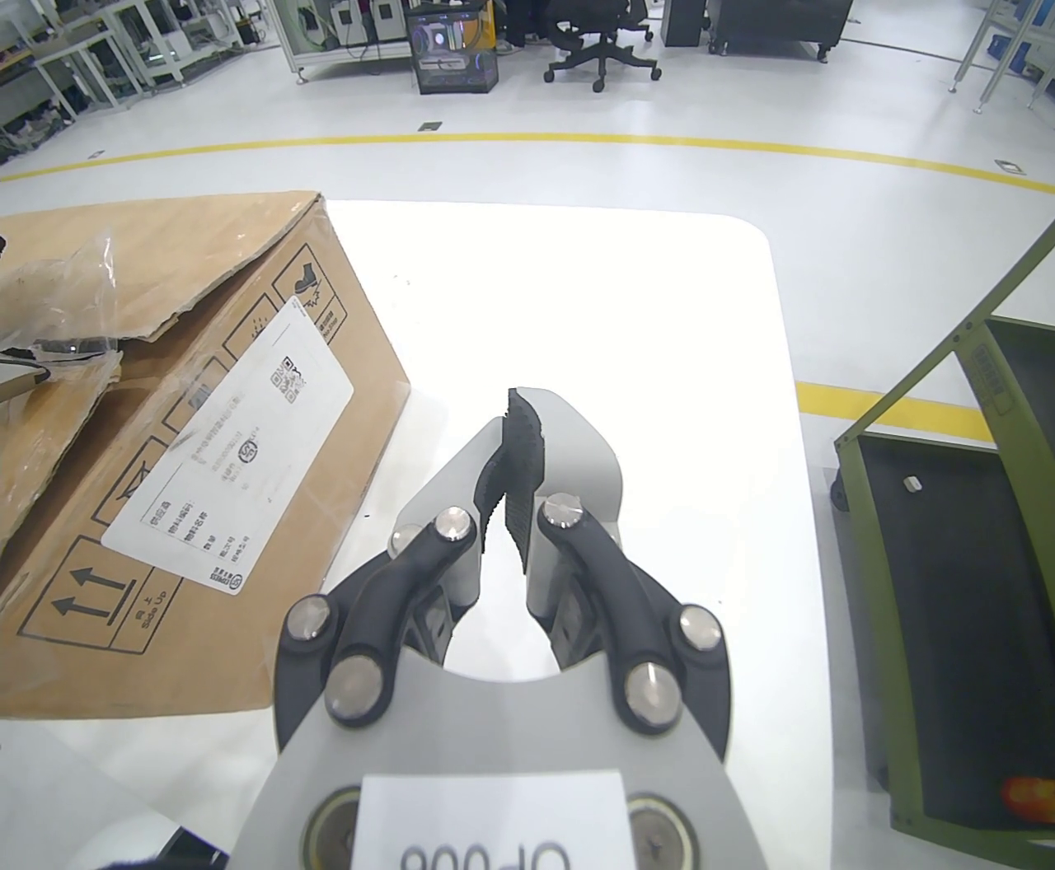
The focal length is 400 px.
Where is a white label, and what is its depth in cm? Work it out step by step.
Position in the image: (232, 463)
Endpoints: (164, 570), (331, 351)
Apparent size = sqrt((331 - 164)^2 + (570 - 351)^2) = 275 px
Actual size: about 13.0 cm
Distance = focal length * actual size / apparent size = 400 * 13.0 / 275 = 18.9 cm
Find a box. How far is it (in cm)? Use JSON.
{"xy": [189, 463], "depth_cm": 15.3}
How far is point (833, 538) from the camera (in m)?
0.813
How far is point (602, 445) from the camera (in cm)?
10.0
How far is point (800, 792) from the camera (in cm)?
17.4
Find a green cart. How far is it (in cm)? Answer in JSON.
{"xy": [930, 576], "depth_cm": 64.0}
